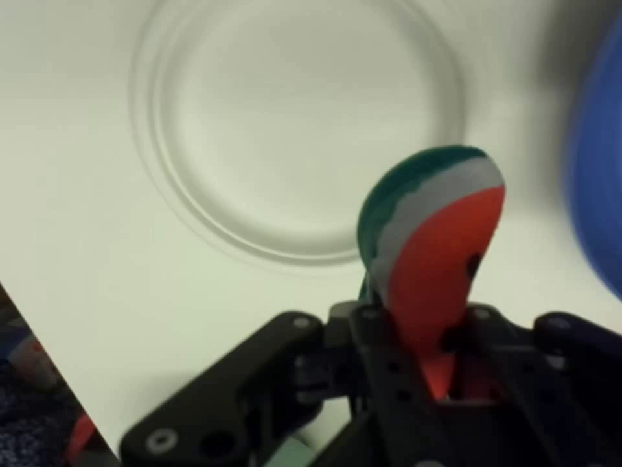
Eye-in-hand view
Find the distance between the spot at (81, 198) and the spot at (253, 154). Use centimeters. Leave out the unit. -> 12.4
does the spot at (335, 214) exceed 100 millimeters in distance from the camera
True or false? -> True
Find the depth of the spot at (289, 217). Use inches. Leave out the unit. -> 11.2
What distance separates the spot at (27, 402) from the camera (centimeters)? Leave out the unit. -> 71.7
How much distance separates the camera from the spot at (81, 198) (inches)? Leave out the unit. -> 12.0
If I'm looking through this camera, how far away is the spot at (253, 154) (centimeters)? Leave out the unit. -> 26.6
